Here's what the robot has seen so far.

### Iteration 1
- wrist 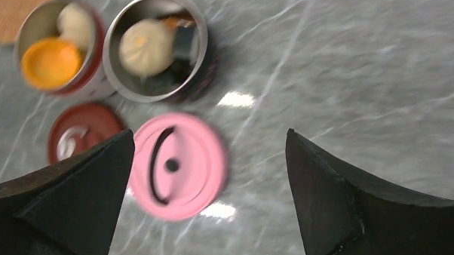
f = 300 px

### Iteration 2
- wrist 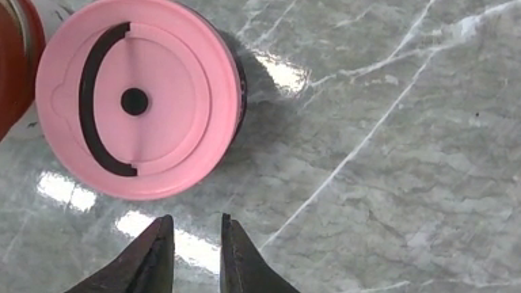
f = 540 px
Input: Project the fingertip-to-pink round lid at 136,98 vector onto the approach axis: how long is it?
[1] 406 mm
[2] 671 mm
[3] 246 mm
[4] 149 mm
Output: 4
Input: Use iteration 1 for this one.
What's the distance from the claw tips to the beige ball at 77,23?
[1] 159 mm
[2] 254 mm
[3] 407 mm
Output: 2
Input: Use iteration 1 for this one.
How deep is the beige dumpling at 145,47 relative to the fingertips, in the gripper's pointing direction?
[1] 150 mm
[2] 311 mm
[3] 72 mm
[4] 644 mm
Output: 1
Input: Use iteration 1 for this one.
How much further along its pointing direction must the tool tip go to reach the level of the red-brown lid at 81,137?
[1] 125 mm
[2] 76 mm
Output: 1
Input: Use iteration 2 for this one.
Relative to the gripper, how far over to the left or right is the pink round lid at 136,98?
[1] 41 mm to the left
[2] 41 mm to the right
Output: 1
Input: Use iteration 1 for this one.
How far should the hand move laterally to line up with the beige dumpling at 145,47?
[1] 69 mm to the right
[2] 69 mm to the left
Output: 2
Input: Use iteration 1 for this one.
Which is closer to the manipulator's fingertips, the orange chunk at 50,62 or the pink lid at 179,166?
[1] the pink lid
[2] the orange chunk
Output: 1
